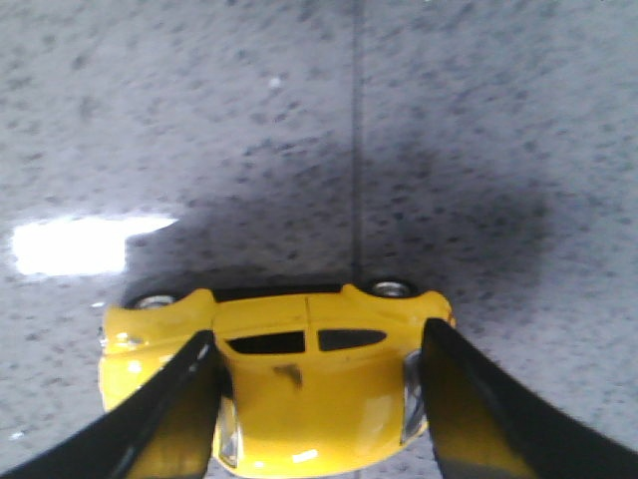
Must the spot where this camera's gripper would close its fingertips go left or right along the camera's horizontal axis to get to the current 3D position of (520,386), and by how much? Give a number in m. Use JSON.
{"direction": "right", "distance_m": 0.032}

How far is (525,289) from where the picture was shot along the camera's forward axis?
163mm

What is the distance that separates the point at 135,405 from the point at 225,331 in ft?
0.13

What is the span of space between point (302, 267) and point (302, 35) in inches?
2.67

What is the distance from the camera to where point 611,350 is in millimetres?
171

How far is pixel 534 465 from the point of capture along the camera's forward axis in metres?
0.06

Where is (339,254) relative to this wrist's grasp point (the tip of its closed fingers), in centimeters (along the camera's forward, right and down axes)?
(3.7, 0.4, -2.4)

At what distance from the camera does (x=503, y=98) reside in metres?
0.15

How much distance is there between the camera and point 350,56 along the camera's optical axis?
140 mm

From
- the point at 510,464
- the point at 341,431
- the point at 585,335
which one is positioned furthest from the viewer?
the point at 585,335

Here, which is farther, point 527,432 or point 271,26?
point 271,26

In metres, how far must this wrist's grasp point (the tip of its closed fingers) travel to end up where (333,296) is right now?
0.02

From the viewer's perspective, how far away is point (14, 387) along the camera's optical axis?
0.15m

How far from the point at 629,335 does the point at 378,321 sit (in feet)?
0.34

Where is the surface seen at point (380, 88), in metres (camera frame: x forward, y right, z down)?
(0.143, 0.019, -0.041)

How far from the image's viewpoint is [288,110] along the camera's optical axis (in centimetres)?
14.2

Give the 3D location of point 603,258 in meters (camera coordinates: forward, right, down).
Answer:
(0.163, 0.095, 0.010)

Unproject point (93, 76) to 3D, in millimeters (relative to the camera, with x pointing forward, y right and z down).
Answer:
(134, -61, -41)

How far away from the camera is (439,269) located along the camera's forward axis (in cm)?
15.8

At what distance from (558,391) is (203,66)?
0.520ft

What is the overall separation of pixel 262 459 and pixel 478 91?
0.378ft

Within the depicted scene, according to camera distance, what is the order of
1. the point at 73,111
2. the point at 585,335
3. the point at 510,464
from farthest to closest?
1. the point at 585,335
2. the point at 73,111
3. the point at 510,464

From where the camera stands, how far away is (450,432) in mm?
95

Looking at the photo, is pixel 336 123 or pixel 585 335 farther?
pixel 585 335

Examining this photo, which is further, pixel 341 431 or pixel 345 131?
pixel 345 131

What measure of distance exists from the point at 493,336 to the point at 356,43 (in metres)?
0.10

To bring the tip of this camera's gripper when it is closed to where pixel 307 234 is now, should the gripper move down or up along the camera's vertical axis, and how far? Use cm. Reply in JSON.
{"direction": "up", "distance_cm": 3.0}
